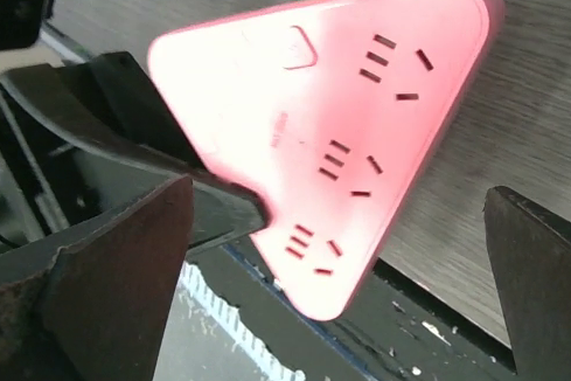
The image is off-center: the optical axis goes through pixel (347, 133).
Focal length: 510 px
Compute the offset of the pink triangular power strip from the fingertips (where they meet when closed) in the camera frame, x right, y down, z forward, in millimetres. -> (-9, -33, 26)
